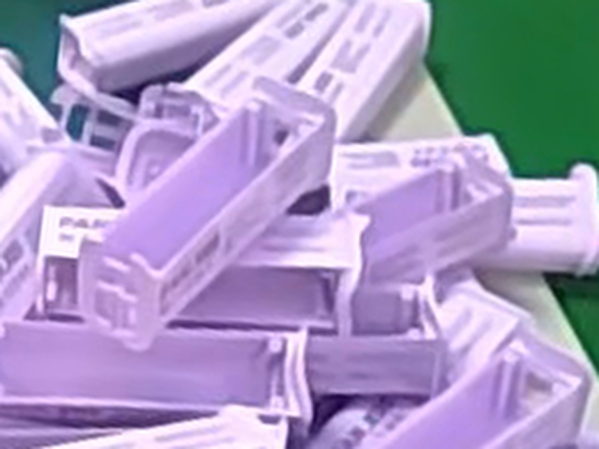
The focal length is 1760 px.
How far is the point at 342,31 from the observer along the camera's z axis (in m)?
0.74

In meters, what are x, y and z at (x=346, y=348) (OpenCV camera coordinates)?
(0.015, 0.039, 0.557)

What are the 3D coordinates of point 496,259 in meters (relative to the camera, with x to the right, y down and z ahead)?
(0.070, 0.012, 0.642)

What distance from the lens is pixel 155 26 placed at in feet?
2.44

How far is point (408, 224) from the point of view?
2.002ft

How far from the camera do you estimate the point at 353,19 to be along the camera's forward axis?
0.75 metres

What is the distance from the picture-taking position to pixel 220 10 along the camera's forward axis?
755mm

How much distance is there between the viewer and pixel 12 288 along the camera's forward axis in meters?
0.55

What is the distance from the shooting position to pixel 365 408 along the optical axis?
0.58 metres

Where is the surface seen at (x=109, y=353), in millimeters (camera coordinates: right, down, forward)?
(-59, 40, 542)

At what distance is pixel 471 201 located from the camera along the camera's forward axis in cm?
62.1

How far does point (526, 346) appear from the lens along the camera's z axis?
561 mm
